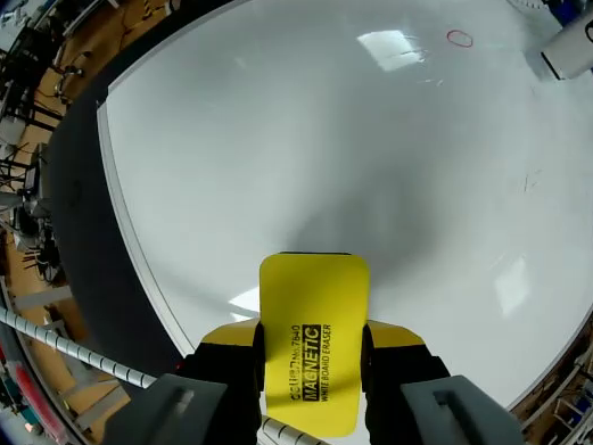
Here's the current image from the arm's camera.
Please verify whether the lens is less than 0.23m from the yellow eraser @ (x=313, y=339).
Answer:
yes
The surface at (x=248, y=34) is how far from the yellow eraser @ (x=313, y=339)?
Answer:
Best guess: 0.24m.
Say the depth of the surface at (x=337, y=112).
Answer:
Depth: 0.16m.
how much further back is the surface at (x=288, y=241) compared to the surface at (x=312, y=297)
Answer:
Roughly 0.07m.
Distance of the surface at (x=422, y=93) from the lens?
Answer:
Its depth is about 0.15m.
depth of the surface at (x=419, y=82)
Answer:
The surface at (x=419, y=82) sits about 0.15m away.
